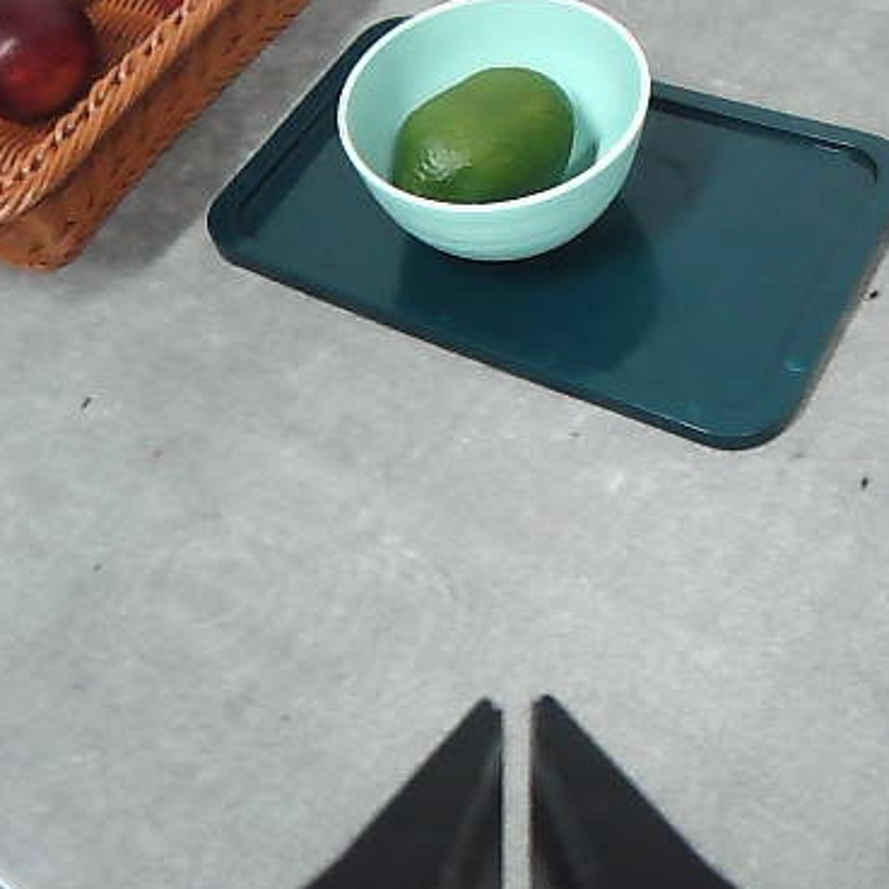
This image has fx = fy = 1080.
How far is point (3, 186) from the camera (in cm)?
41.5
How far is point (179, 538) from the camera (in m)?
0.40
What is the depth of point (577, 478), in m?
0.39
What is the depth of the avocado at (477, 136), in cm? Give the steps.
Real span: about 6.8 cm
Endpoints: (398, 136), (572, 136)
Span in the image = 572 - 398 = 174 px
Distance = focal length * real span / span in the image = 1080 * 6.8 / 174 = 42.2 cm
